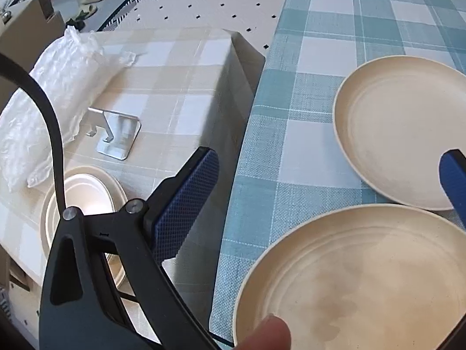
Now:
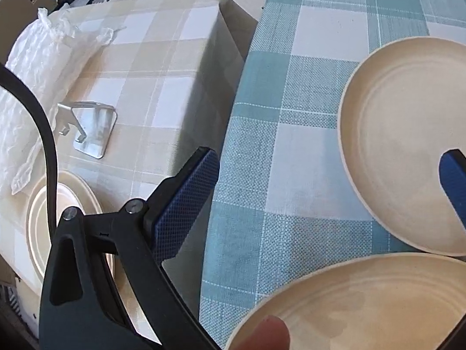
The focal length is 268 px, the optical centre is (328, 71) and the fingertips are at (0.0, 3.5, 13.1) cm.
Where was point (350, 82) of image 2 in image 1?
[341, 89]
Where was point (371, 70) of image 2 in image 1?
[358, 80]
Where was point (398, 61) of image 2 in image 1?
[380, 74]
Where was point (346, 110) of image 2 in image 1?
[338, 109]
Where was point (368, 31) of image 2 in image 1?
[356, 54]
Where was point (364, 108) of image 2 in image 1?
[353, 108]
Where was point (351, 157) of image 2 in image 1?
[345, 143]
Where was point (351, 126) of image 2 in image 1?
[343, 121]
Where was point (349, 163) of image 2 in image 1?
[344, 147]
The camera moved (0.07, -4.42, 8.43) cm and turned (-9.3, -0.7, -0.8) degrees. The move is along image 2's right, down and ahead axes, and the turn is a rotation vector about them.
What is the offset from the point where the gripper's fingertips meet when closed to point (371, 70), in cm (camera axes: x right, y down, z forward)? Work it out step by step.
In image 1: (358, 80)
Lens distortion: small
Without the rotation = (358, 80) rotated by (9.3, 0.7, 0.8) degrees = (362, 37)
Disparity in y = 37 - 70 = -33 px
Pixels from centre = 37 - 71 = -34 px
Depth = (focal length · move down - pixels from centre · move ahead) / disparity = (268 · (-4.42) - (-34) · 8.43) / (-33) = (-1184.56 - (-286.62)) / (-33) = -897.94 / (-33) = 27.2 cm
Right of the camera = (x - centre x) · depth / focal length = (371 - 328) · 27.2 / 268 = 4.4 cm
Down from the camera = (y - centre y) · depth / focal length = (70 - 71) · 27.2 / 268 = -0.1 cm
Offset = (right, down, depth) - fingertips = (4.4, -0.1, 27.2) - (0.0, 3.5, 13.1) = (4.4, -3.6, 14.1) cm
If I closed now, would that point be between the fingertips? no
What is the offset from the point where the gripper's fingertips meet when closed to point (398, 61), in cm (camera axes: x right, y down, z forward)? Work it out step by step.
In image 1: (380, 74)
Lens distortion: small
Without the rotation = (380, 74) rotated by (9.3, 0.7, 0.8) degrees = (384, 31)
Disparity in y = 31 - 61 = -30 px
Pixels from centre = 31 - 71 = -40 px
Depth = (focal length · move down - pixels from centre · move ahead) / disparity = (268 · (-4.42) - (-40) · 8.43) / (-30) = (-1184.56 - (-337.2)) / (-30) = -847.36 / (-30) = 28.2 cm
Right of the camera ≈ 7.5 cm
Down from the camera ≈ -1.1 cm
Offset = (right, down, depth) - fingertips = (7.5, -1.1, 28.2) - (0.0, 3.5, 13.1) = (7.5, -4.6, 15.1) cm
If I closed now, would that point be between the fingertips? no
